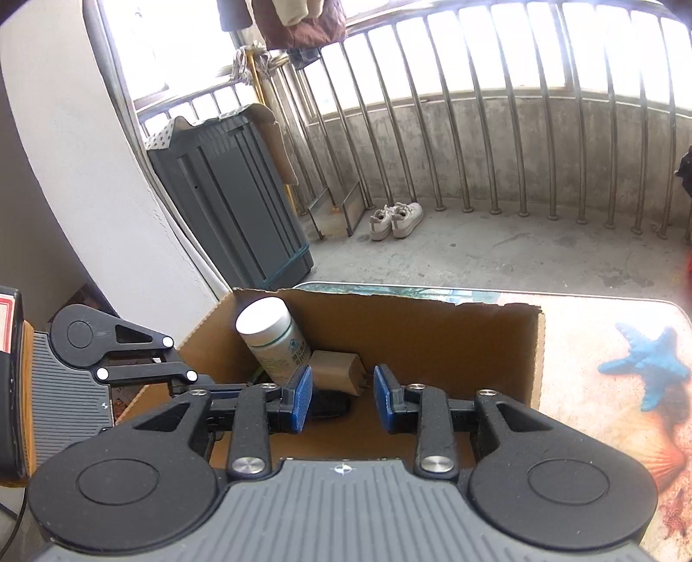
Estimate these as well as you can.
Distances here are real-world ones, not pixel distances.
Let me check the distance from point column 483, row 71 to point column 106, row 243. 156.0 cm
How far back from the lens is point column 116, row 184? 65.8 cm
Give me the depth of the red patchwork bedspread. I don't see a red patchwork bedspread.
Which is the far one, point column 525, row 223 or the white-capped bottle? point column 525, row 223
